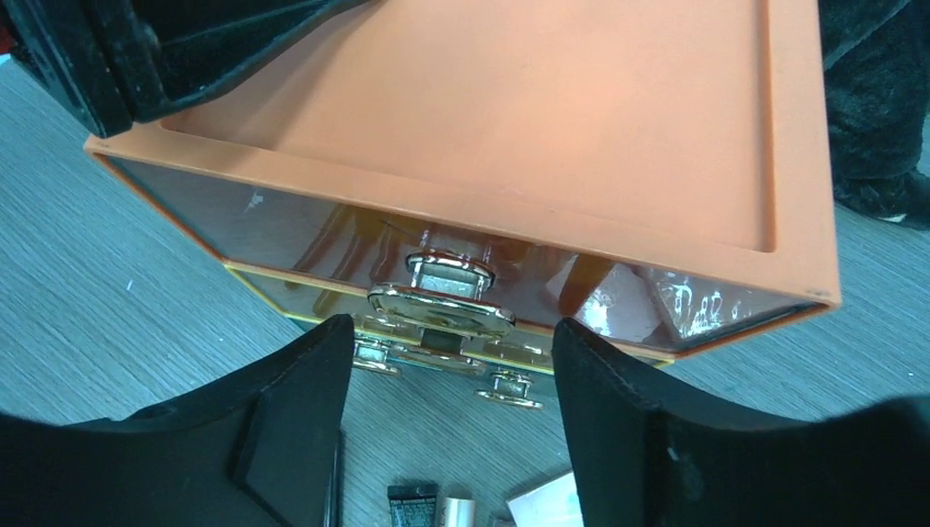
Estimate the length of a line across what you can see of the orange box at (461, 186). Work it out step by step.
True size ≈ 16.1 cm
Endpoints: (133, 186), (830, 186)
Size in the image = 830 - 133 = 697 px
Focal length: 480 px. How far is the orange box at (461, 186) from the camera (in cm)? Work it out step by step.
Depth = focal length · true size / size in the image = 480 · 16.1 / 697 = 11.1 cm
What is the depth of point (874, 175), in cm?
32.2
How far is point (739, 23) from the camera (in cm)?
12.1
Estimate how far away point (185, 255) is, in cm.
32.1
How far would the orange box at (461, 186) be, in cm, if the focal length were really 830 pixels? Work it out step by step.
Depth = focal length · true size / size in the image = 830 · 16.1 / 697 = 19.2 cm
